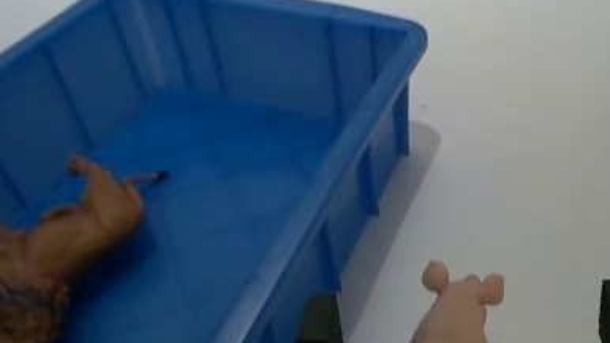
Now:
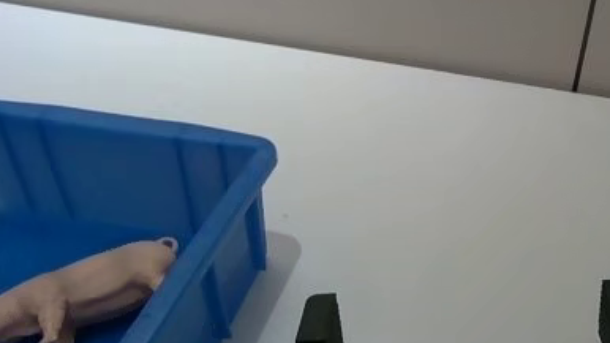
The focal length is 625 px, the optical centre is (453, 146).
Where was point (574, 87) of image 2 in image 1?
out of view
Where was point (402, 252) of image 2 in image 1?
[541, 149]
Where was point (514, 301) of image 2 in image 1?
out of view
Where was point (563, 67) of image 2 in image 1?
out of view
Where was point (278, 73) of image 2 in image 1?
out of view
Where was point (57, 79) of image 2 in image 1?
out of view
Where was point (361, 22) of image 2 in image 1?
out of view
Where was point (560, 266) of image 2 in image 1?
out of view
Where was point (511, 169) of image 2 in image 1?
out of view
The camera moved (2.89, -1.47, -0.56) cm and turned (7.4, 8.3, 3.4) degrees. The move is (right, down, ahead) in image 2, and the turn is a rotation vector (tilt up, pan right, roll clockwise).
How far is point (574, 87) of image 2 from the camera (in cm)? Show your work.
In image 1: out of view, so can't triangulate
Estimated depth ≈ 53.7 cm
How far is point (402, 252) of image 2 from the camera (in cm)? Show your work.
In image 1: (541, 149)
Lens distortion: small
Corrected for the turn = (541, 149) rotated by (-7.4, -8.3, -3.4) degrees = (453, 227)
Parallax in x = 453 − 402 = 51 px
Pixels from centre = 453 − 453 = 0 px
Depth = (focal length × move right − pixels from centre × move ahead) ÷ parallax = (625 × 2.89 − 0 × (-0.56)) ÷ 51 = (1806.25 − 0) ÷ 51 = 1806.25 ÷ 51 = 35.4 cm
